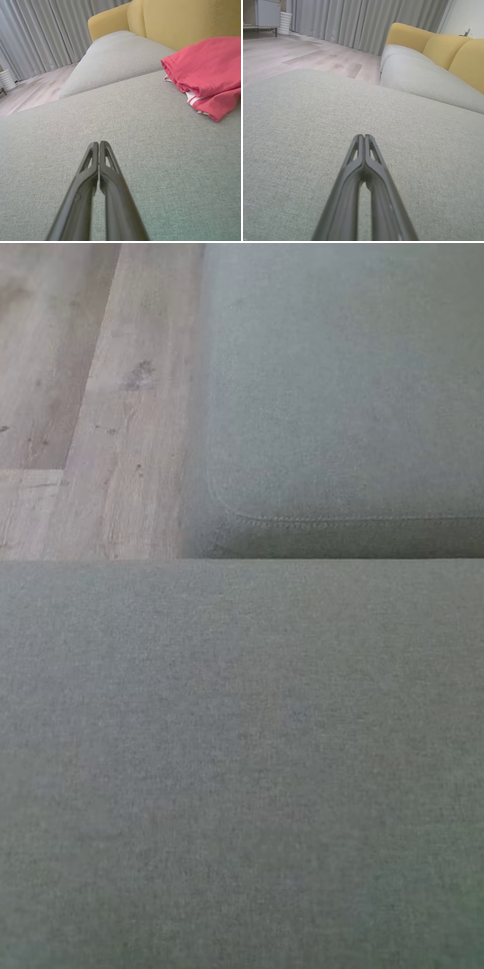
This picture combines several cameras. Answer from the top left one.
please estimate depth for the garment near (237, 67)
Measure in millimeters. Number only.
264

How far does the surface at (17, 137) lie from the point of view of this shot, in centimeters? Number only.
31.6

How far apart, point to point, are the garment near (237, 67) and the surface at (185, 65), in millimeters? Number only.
76

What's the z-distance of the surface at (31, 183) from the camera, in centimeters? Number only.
20.6

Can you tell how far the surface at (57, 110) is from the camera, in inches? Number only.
15.1

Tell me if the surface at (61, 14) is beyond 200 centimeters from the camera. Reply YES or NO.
YES.

